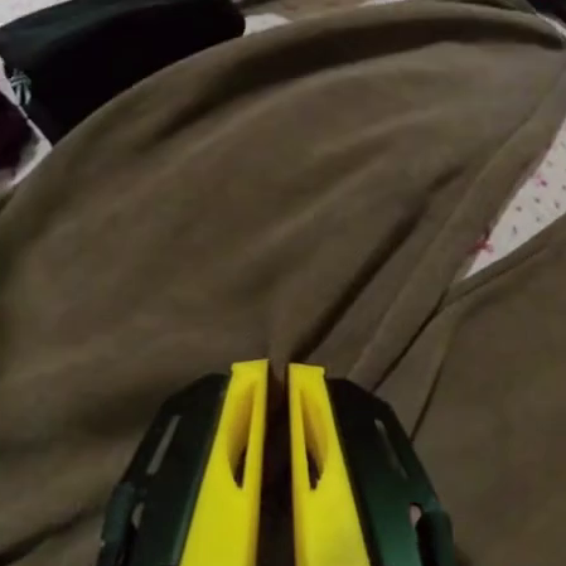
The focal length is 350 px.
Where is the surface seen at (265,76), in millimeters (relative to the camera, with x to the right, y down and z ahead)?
(-16, -200, 318)

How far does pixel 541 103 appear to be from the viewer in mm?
349

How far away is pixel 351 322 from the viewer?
0.225 m

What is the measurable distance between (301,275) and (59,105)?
299 millimetres

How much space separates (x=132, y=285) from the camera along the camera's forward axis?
0.239m

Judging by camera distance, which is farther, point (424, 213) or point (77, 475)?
point (424, 213)

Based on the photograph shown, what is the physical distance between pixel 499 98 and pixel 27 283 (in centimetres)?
49.4

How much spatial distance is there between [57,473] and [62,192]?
0.228 meters

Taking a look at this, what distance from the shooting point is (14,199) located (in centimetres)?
27.0

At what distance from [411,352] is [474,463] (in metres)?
0.086

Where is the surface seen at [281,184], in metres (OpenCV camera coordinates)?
(-0.001, -0.076, 0.271)

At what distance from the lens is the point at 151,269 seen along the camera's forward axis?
244 mm

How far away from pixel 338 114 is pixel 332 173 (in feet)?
0.232

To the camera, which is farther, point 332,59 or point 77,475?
point 332,59

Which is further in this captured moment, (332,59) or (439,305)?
(332,59)

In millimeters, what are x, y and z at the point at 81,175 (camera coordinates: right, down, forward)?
(-172, -101, 279)

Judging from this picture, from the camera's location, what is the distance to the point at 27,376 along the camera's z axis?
0.673ft

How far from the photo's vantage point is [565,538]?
16.5 centimetres

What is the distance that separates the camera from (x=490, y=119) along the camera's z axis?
0.316m

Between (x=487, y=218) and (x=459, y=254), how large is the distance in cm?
5.2

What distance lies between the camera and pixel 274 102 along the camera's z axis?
30.8 cm
